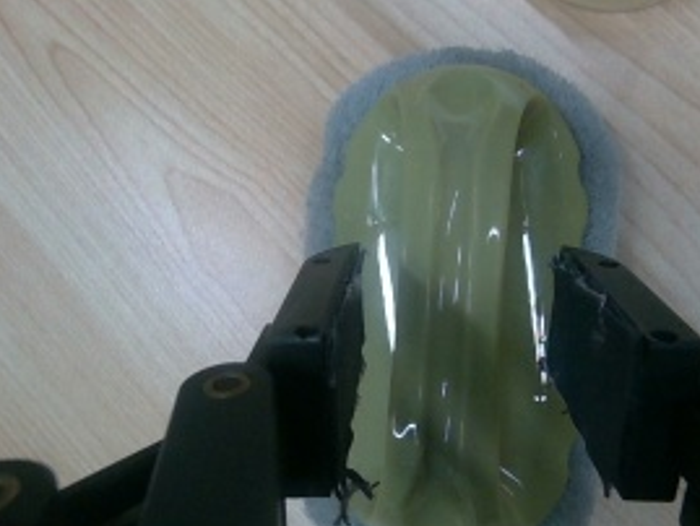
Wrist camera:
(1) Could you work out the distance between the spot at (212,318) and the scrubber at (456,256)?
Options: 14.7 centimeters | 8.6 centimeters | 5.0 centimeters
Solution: 8.6 centimeters
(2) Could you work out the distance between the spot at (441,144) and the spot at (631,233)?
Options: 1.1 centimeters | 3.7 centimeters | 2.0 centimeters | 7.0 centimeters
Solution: 7.0 centimeters
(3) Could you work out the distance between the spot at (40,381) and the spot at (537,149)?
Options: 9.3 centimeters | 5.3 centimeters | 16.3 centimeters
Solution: 16.3 centimeters
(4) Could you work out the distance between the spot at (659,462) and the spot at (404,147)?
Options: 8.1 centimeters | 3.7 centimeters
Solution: 8.1 centimeters
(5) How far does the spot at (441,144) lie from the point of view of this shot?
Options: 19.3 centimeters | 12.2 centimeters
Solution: 12.2 centimeters
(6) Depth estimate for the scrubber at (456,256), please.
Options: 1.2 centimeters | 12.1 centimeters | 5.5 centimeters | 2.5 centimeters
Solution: 12.1 centimeters
